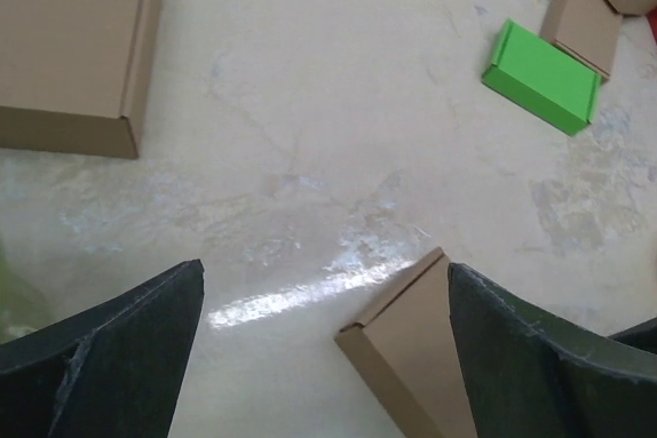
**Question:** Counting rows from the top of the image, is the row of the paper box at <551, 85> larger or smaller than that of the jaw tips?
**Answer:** smaller

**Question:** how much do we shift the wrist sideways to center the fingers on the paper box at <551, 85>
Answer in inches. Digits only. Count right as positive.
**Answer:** 9.2

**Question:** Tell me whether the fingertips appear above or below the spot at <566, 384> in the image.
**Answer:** above

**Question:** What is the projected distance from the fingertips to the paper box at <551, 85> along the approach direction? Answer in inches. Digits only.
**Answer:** 13.3

